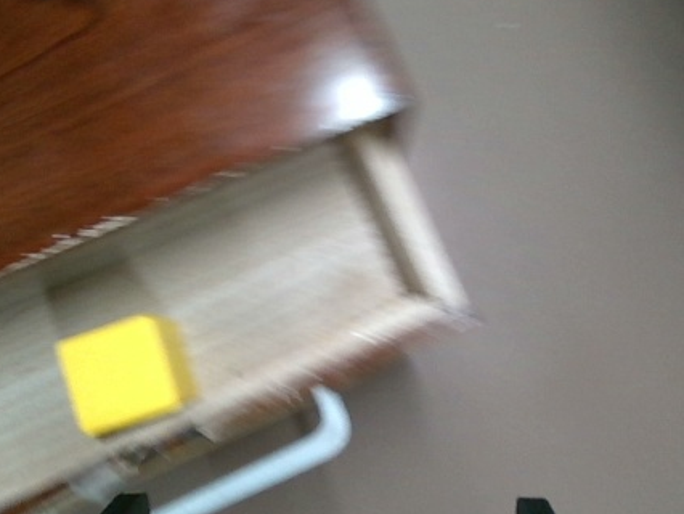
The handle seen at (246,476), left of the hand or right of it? From what I can see, left.
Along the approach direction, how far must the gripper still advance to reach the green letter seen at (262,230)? I don't see the green letter anywhere in the frame.
